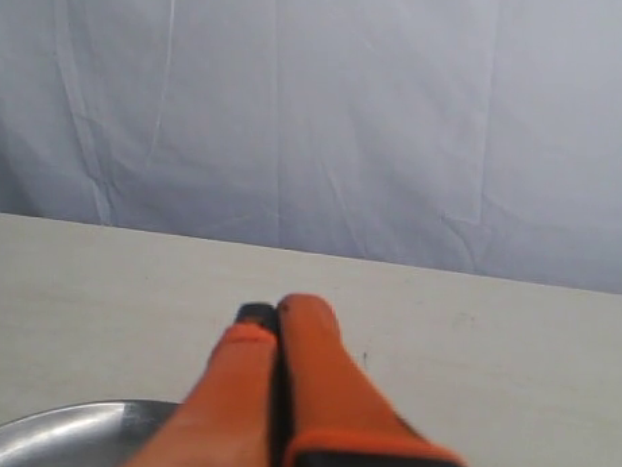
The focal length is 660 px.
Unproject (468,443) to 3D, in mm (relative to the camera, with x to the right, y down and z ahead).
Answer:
(102, 135, 457)

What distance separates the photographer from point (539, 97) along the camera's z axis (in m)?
0.701

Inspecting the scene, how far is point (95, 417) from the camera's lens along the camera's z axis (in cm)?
43.9

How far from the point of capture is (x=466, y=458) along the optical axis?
445 millimetres

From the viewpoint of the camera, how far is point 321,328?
10.7cm

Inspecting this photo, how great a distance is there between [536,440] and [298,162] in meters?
0.430

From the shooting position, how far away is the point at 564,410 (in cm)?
49.2

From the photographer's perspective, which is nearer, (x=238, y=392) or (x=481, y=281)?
(x=238, y=392)

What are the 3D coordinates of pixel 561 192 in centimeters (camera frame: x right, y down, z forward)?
(26.7, -4.5, 73.1)

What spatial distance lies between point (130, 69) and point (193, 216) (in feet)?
0.669

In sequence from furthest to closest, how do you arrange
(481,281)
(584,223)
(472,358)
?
(584,223)
(481,281)
(472,358)

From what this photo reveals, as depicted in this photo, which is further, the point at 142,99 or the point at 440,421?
the point at 142,99

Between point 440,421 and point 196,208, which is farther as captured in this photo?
point 196,208

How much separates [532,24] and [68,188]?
618mm

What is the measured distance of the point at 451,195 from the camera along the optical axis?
0.763 metres

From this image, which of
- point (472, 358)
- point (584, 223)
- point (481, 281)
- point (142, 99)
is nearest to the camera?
point (472, 358)

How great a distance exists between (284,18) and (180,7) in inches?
5.11

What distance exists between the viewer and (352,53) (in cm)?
73.2

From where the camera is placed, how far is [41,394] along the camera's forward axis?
0.475m

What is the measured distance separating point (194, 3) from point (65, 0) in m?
0.176

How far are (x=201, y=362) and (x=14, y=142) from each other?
54.3 centimetres

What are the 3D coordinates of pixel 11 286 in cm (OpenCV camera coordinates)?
(-27.6, 4.9, 60.9)

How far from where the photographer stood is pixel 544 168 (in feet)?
2.381
